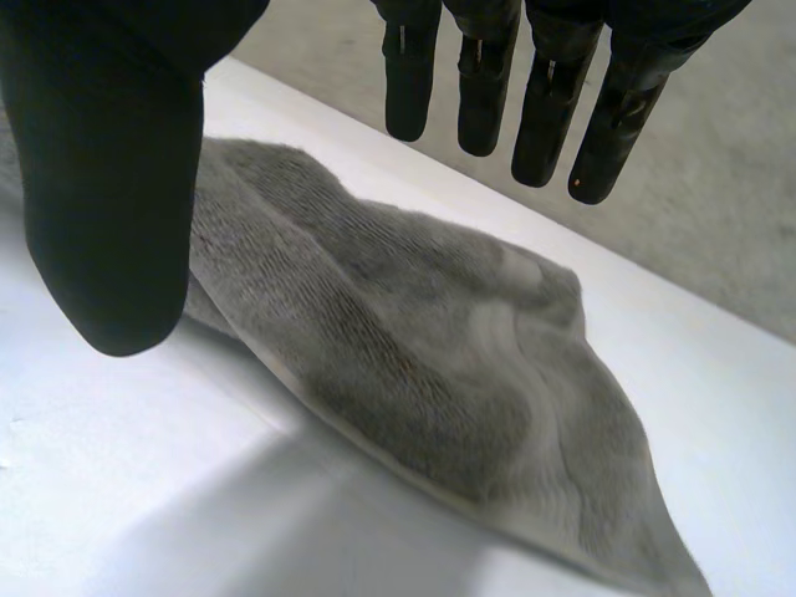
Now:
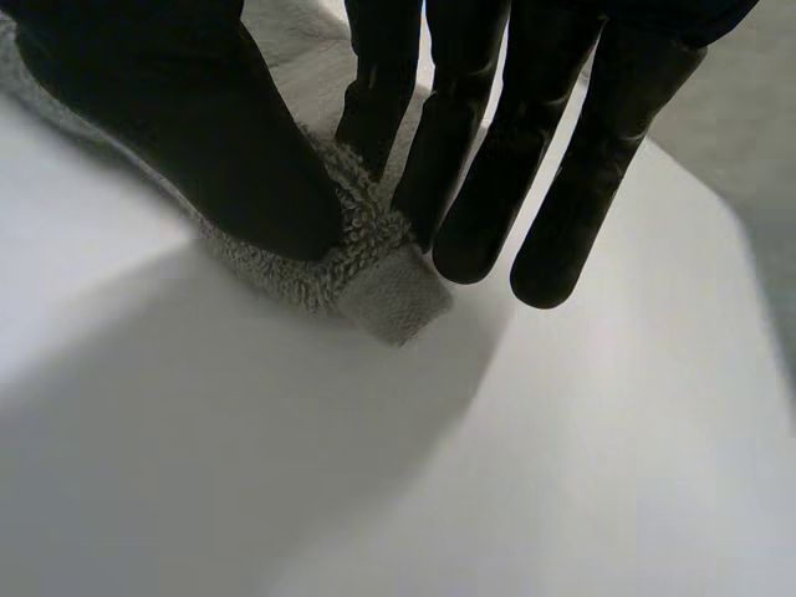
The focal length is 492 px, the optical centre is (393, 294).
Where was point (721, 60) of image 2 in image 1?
out of view
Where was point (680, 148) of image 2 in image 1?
out of view
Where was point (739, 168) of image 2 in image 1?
out of view
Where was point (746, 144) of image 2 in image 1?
out of view
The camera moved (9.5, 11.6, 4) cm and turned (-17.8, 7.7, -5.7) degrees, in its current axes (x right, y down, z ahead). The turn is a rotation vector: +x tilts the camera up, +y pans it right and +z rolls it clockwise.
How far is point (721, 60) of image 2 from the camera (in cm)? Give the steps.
In image 1: out of view, so can't triangulate
Depth ≈ 51.3 cm
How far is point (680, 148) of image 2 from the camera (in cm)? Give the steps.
In image 1: out of view, so can't triangulate
Depth ≈ 56.9 cm
